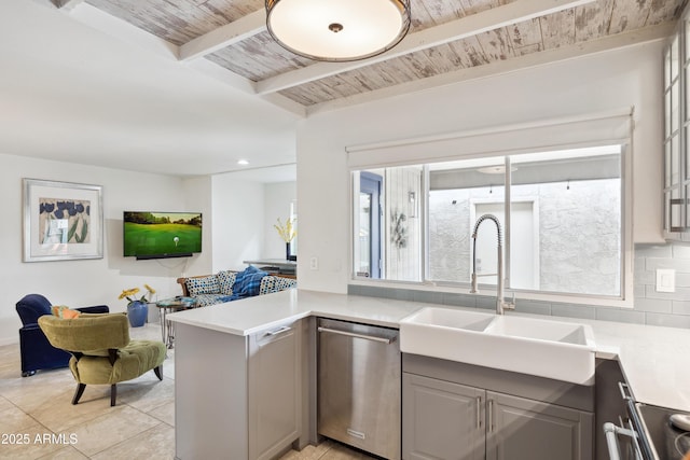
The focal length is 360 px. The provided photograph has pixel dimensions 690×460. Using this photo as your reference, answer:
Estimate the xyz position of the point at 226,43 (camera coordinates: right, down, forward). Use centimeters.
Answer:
(-60, -94, 181)

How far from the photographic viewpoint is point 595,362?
148 cm

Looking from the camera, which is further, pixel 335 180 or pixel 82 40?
pixel 335 180

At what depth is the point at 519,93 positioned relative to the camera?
214 cm

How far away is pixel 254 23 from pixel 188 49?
514 millimetres

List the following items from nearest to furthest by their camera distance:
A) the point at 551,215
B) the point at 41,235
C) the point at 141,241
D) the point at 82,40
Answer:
the point at 82,40
the point at 551,215
the point at 41,235
the point at 141,241

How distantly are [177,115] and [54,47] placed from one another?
108 centimetres

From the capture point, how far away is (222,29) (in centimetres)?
180

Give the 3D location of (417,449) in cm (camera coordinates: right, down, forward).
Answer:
(38, 114, 186)

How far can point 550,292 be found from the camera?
81.1 inches

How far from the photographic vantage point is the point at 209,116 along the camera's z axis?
9.74 ft

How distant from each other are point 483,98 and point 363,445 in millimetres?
2202

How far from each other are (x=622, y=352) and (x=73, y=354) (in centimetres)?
362

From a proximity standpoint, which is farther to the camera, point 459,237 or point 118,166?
point 118,166

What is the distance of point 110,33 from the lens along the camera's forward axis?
1713mm

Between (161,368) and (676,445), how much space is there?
3.66 metres

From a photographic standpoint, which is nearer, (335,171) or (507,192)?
(507,192)

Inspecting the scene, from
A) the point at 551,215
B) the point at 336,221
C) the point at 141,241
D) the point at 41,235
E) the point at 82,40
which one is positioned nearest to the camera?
the point at 82,40

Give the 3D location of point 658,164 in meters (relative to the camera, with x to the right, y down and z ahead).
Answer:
(1.58, -0.33, 1.81)

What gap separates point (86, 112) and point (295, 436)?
9.37 ft

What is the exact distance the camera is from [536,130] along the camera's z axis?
2.08m

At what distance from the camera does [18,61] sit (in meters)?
1.99

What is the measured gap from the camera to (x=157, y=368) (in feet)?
10.8
